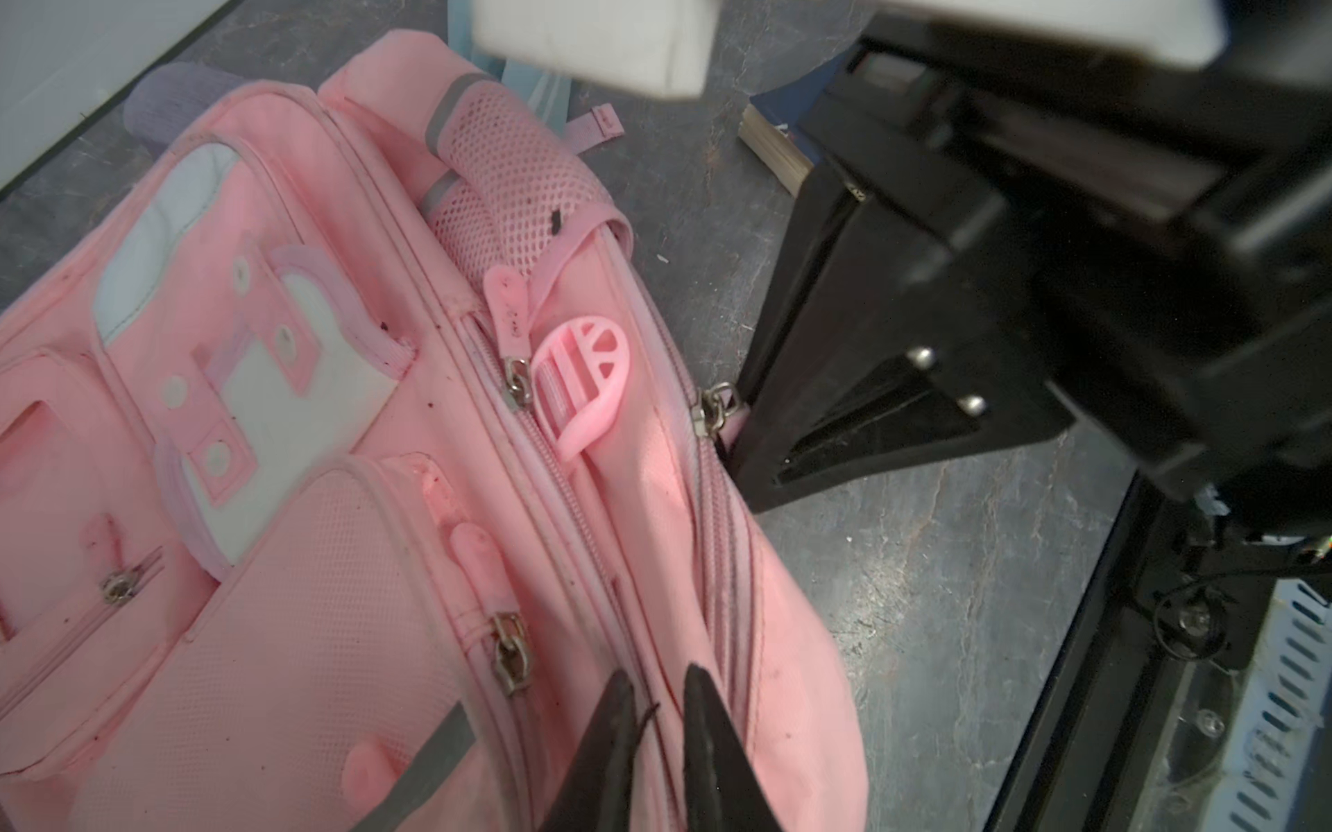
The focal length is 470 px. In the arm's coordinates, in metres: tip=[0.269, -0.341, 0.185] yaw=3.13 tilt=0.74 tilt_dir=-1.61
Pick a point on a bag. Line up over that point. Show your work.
Bag: pixel (372, 504)
Where the gripper would land: (656, 678)
Gap right in the picture ~ -0.082 m
Gap up in the picture ~ 0.039 m
Picture right, in the arm's axes = (cos(yaw), sin(yaw)) = (cos(3.13), sin(3.13)) = (-1.000, 0.012)
Picture up, in the arm's axes = (-sin(yaw), cos(yaw)) = (-0.012, -1.000)
Move = gap right * picture right + gap up * picture up = -0.082 * (-1.000, 0.012) + 0.039 * (-0.012, -1.000) = (0.082, -0.040) m
Target = tip + move = (0.269, -0.341) + (0.082, -0.040) = (0.351, -0.381) m
Length of the move = sqrt(0.082**2 + (-0.040)**2) = 0.091 m
Lined up to begin with (within 0.02 m)? 0.091 >= 0.02, so no
